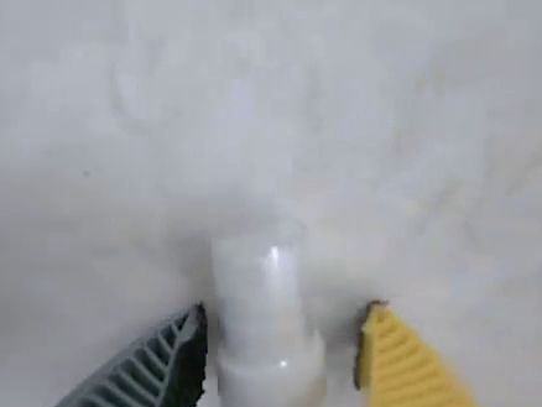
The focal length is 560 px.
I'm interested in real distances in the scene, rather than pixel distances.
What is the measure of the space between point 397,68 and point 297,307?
51 millimetres

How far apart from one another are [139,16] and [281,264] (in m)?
0.06

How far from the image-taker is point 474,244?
0.397 ft

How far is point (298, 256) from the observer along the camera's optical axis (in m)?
0.12

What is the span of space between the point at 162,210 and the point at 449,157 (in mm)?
59

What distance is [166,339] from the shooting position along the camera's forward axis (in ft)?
0.38

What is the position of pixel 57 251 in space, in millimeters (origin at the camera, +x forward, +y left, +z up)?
(117, 45, -10)

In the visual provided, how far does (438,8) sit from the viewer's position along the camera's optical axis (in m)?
0.11

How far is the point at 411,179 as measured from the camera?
0.12 metres

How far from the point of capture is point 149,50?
0.347 ft

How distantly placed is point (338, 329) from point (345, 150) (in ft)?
0.14

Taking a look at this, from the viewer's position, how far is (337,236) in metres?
0.12

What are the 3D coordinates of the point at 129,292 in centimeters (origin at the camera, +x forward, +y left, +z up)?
(12.0, 3.1, -1.9)

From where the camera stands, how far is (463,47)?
108 millimetres

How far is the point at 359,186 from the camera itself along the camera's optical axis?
11.6cm

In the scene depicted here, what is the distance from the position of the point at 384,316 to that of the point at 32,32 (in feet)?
0.29

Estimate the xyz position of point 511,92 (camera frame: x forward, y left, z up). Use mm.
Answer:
(111, -46, 21)

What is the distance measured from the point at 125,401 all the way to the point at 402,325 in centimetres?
5.8
